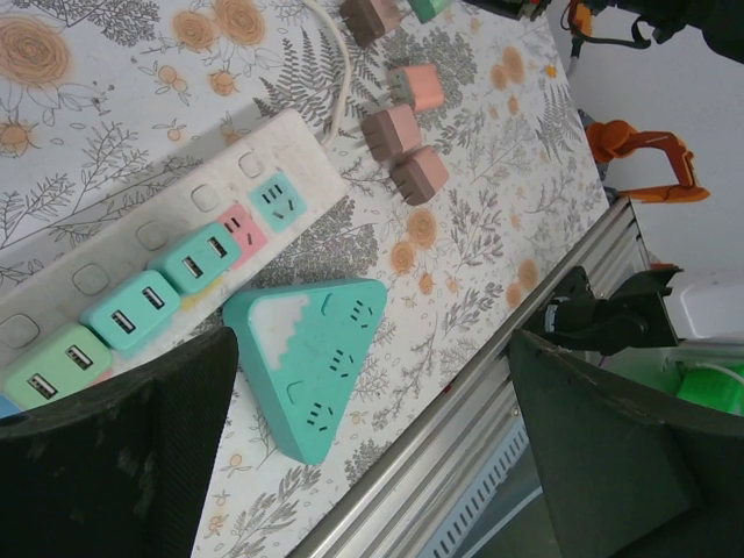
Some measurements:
Hey, could you tell me where the white power strip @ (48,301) sits relative to the gripper camera? Give me x, y, z in cm, with the axes defined as x right, y down, z forward.
Answer: (-17.0, 1.2, 24.0)
What translation vector, in cm, points from the camera to the teal plug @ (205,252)? Axes: x right, y down, z forward.
Answer: (-8.8, -1.5, 24.7)
